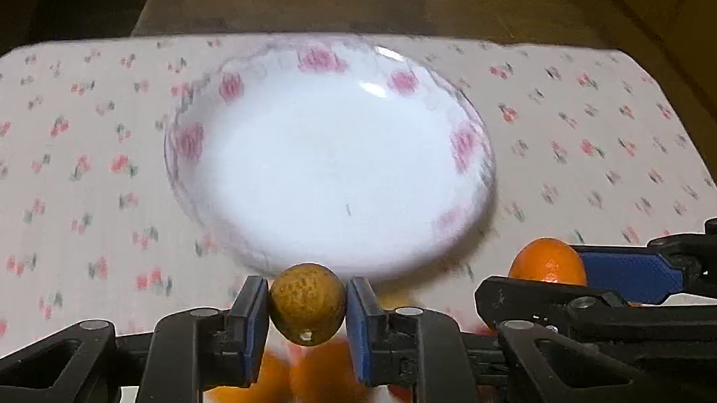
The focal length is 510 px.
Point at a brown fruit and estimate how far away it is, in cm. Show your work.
Location: (307, 292)
Opposite edges: (307, 264), (307, 346)
Span in pixels = 346 − 264 = 82 px
Real span ≈ 2.5 cm
Depth = focal length × real span ÷ span in pixels = 510 × 2.5 ÷ 82 = 15.5 cm
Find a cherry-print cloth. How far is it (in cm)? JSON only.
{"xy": [43, 216], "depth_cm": 27.7}
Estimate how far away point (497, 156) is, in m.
0.329
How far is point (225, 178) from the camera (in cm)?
29.4
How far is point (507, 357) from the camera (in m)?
0.086
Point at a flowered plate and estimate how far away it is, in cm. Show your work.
Location: (338, 155)
Opposite edges: (165, 158), (491, 158)
Span in pixels = 491 − 165 = 326 px
Real span ≈ 18.4 cm
Depth = focal length × real span ÷ span in pixels = 510 × 18.4 ÷ 326 = 28.8 cm
